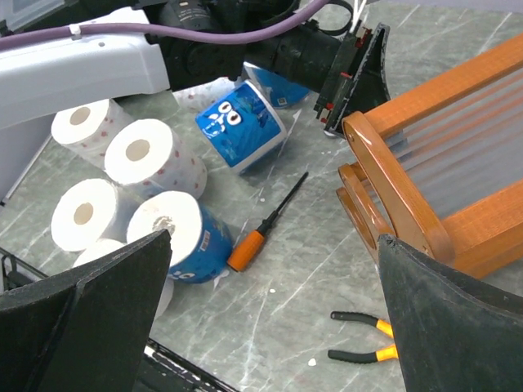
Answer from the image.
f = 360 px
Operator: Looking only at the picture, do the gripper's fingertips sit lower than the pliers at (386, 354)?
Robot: no
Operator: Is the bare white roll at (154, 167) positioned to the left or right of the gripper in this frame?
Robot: left
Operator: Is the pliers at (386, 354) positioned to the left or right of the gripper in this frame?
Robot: right
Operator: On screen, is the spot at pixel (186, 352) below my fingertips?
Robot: yes
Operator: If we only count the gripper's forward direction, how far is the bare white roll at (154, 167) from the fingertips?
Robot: 26.5 cm
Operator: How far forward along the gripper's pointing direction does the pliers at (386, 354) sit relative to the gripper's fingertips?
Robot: 4.4 cm
